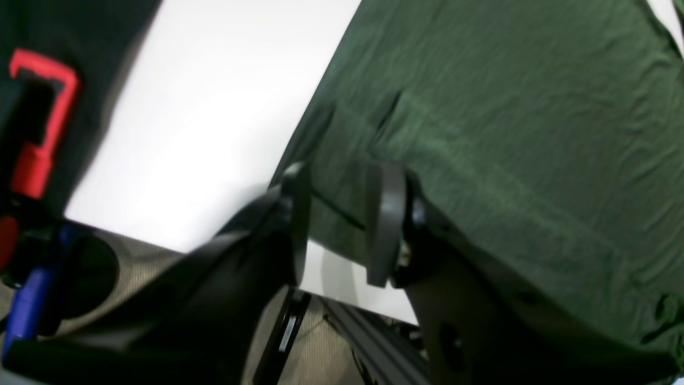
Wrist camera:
distance camera to the point at (531, 209): 24 centimetres
Distance (the point at (100, 305), the point at (531, 209)): 93 centimetres
distance from camera to the point at (100, 305): 71 centimetres
the point at (484, 52) vs the point at (333, 363) farther: the point at (333, 363)
more distant of the point at (216, 157) / the point at (354, 267): the point at (354, 267)
the point at (546, 228) depth (from camera): 25 centimetres
true distance the point at (216, 157) to the point at (484, 52): 21 centimetres
